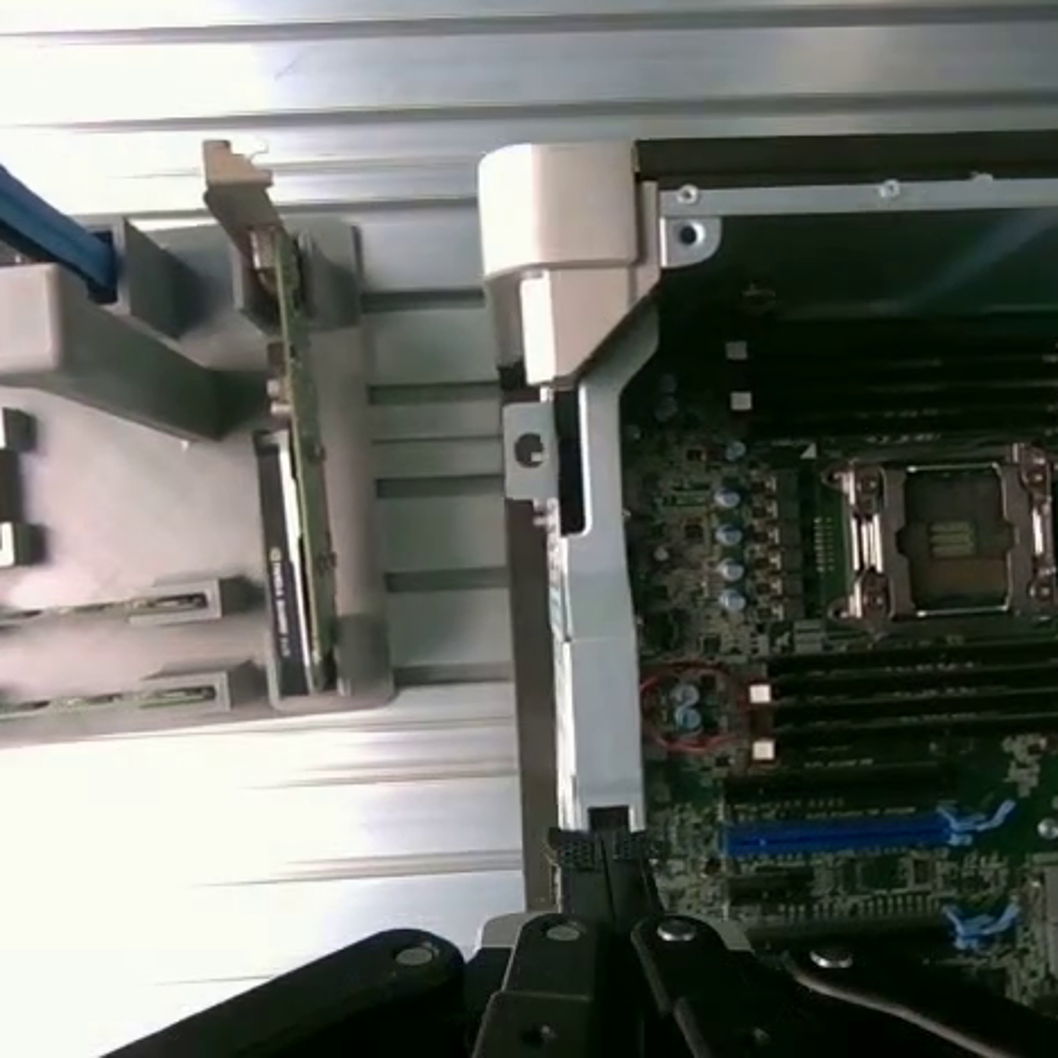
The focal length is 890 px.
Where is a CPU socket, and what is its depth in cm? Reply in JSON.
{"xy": [948, 527], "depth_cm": 36.2}
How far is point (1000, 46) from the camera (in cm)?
39.2
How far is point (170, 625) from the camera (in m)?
0.364
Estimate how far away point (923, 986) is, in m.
0.094
